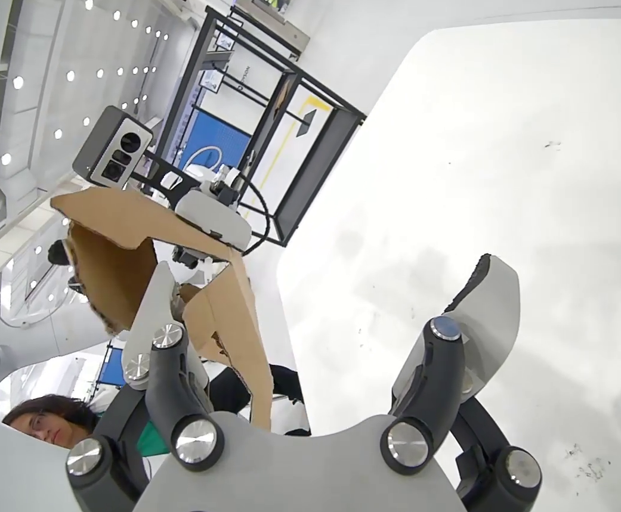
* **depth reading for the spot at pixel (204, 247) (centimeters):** 19.4
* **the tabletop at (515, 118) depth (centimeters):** 28.8
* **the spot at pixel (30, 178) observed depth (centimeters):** 409.6
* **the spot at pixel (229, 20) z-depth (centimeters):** 102.2
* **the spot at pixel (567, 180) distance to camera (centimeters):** 22.9
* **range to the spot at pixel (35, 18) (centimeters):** 300.1
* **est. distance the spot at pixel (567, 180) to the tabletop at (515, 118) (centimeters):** 10.3
